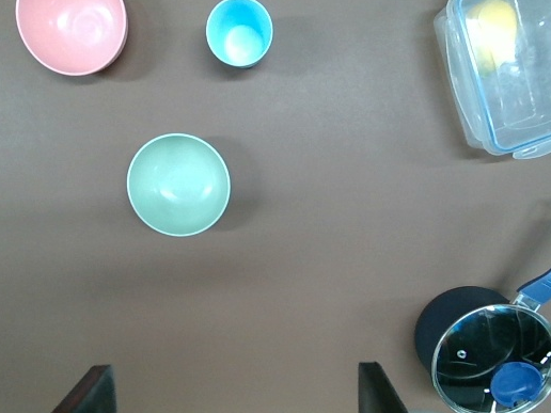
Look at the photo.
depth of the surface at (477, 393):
555 millimeters.
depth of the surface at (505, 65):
509 millimeters.
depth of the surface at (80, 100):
569 millimeters.
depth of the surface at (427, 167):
587 millimeters.
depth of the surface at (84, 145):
580 millimeters.
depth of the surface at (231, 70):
564 millimeters.
